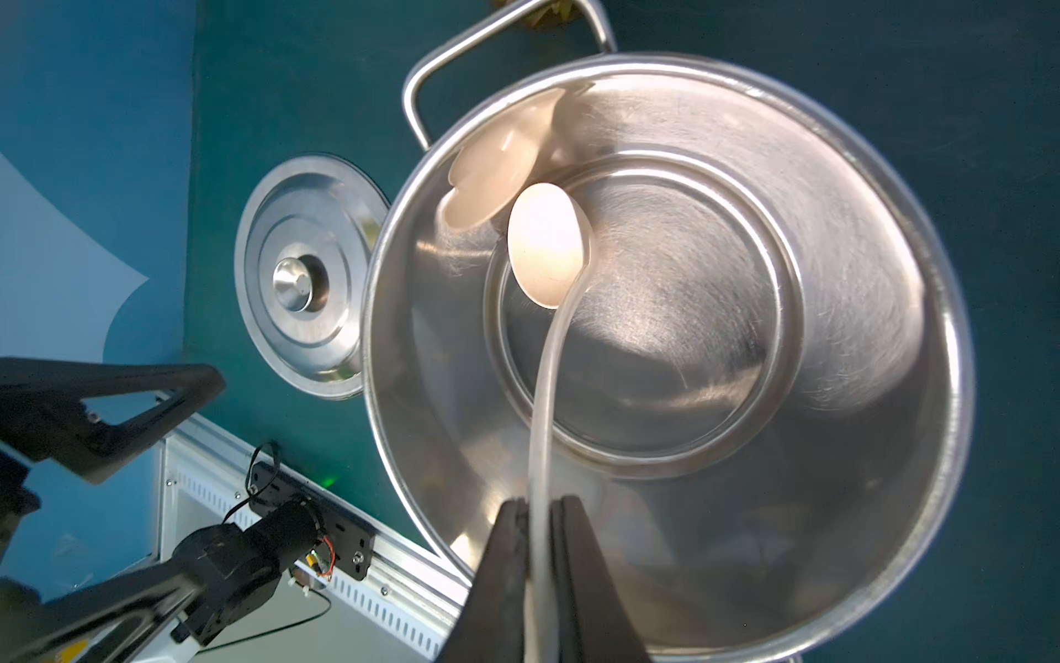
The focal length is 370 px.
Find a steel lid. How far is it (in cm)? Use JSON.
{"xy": [314, 212], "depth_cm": 40.4}
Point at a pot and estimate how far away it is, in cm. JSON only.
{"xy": [763, 394], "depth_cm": 29.5}
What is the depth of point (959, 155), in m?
0.246
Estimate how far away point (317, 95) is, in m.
0.401
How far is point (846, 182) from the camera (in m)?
0.147
